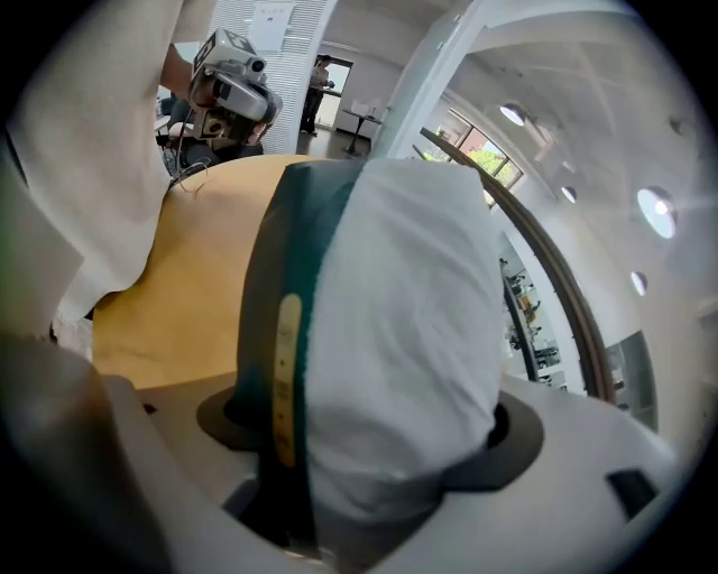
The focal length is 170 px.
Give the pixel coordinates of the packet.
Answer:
[380, 335]

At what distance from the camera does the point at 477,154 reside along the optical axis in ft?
11.112

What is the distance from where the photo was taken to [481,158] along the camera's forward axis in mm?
3427

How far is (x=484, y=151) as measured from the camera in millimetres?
3295
